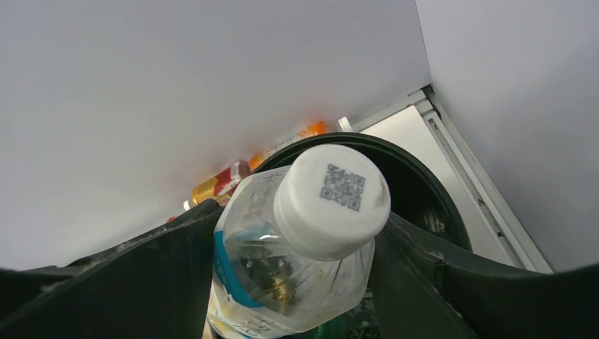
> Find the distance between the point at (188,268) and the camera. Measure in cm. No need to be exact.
The depth is 10 cm.
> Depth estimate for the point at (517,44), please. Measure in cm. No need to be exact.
I'd estimate 26 cm.
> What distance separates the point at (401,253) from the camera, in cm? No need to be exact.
Its depth is about 10 cm.
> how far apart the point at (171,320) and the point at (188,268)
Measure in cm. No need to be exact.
About 2 cm.
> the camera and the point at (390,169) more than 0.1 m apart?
Yes.
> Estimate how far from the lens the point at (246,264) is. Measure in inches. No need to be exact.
It's 4 in away.
